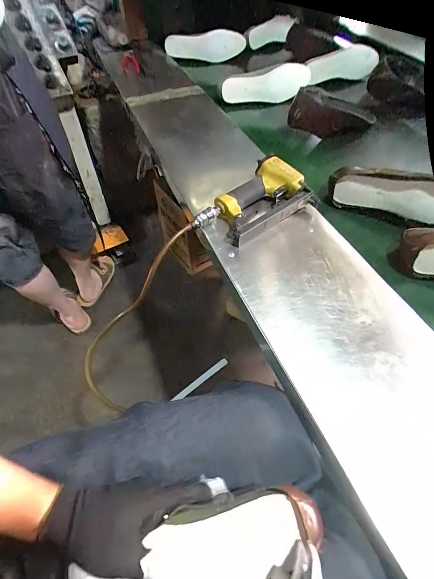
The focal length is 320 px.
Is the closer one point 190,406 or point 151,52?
point 190,406

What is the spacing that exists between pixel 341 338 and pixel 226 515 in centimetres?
25.8

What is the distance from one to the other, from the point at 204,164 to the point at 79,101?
0.616 metres

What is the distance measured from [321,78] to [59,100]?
2.974ft

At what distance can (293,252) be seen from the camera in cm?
54.0

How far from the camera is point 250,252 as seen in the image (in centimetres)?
54.7

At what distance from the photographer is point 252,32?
4.022ft

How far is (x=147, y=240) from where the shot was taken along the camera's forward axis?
1.474 m

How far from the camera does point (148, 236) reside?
1470 mm

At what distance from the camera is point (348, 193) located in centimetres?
62.4

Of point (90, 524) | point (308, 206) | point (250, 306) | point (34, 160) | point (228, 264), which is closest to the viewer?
point (90, 524)

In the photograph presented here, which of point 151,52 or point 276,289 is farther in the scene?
point 151,52

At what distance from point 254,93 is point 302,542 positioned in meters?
1.080

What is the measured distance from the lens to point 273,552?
29.5 cm

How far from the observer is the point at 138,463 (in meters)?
0.364

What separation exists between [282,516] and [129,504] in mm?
153

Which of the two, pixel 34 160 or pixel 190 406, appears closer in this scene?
pixel 190 406

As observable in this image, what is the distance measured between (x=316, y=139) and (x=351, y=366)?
0.652 meters

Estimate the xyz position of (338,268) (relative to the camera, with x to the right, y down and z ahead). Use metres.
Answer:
(0.197, -0.035, 0.517)

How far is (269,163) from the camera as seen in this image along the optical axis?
2.023 feet

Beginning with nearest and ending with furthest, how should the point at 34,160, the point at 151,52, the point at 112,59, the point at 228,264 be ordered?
the point at 228,264, the point at 34,160, the point at 151,52, the point at 112,59

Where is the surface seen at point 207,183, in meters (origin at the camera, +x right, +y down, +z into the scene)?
(-0.034, -0.391, 1.167)

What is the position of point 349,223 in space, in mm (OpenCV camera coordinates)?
(271, -134, 648)
